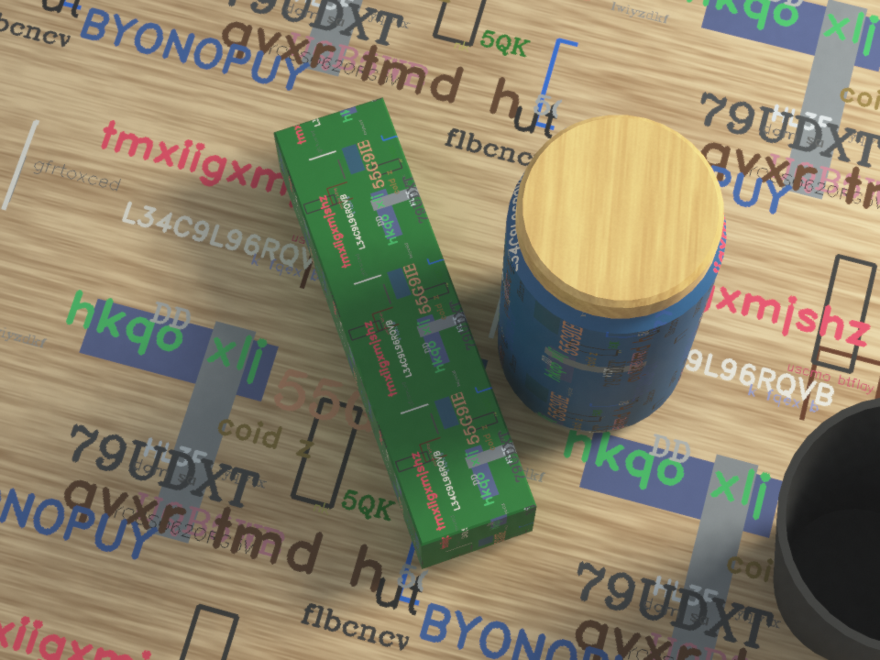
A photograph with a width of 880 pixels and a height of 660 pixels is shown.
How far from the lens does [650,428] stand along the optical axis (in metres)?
0.852

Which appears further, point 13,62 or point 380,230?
point 13,62

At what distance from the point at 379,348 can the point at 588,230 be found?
13.0cm

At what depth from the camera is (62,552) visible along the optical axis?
836 millimetres

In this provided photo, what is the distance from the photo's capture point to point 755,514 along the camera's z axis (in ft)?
2.759

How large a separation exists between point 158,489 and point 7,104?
0.180 m

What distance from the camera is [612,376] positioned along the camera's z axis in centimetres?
77.4

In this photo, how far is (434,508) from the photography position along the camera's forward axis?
799mm

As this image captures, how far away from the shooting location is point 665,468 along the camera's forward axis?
847 mm

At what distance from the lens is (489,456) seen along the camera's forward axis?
0.805 metres

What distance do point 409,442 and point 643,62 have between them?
0.206 m

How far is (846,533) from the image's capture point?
83.4 cm

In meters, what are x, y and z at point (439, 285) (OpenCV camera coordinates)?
(0.000, -0.017, 0.826)

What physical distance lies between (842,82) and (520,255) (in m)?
0.232

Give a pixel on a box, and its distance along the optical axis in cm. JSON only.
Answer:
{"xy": [404, 334], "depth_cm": 82.0}

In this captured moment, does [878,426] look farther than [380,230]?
No

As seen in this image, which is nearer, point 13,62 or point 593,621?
point 593,621

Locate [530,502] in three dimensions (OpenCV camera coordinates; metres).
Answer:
(0.034, 0.064, 0.799)
